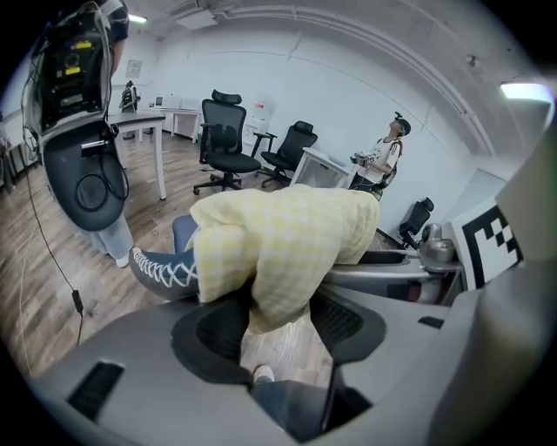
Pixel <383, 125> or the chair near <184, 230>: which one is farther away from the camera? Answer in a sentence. Of pixel <383, 125> and the chair near <184, 230>, the one farther from the camera is pixel <383, 125>.
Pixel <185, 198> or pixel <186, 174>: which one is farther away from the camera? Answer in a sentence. Of pixel <185, 198> and pixel <186, 174>, the one farther from the camera is pixel <186, 174>.
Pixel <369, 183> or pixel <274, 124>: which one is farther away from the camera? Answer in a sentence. Of pixel <369, 183> and pixel <274, 124>, the one farther from the camera is pixel <274, 124>.
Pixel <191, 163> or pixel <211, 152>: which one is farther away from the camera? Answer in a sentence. Of pixel <191, 163> and pixel <211, 152>, the one farther from the camera is pixel <191, 163>.
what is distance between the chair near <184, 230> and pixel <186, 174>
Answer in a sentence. Measured point to point, the chair near <184, 230> and pixel <186, 174> are 4.7 ft apart.
